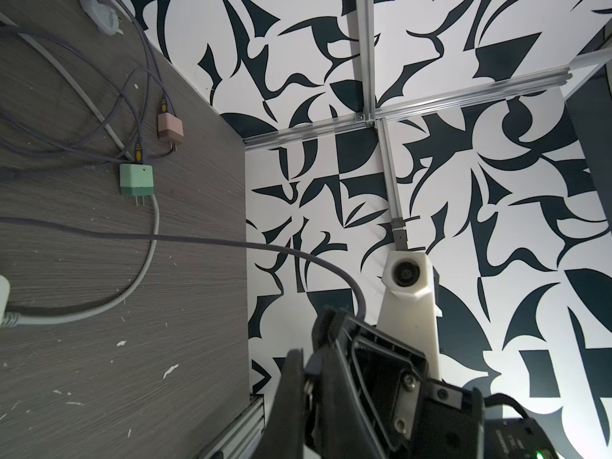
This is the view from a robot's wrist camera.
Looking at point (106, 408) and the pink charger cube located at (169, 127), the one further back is the pink charger cube located at (169, 127).
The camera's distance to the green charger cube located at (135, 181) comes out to 38.5 cm.
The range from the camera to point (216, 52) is 55.6 cm.
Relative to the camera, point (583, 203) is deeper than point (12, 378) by 37.5 cm.
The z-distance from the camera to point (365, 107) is 73.6 cm.
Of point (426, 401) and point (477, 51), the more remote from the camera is point (477, 51).
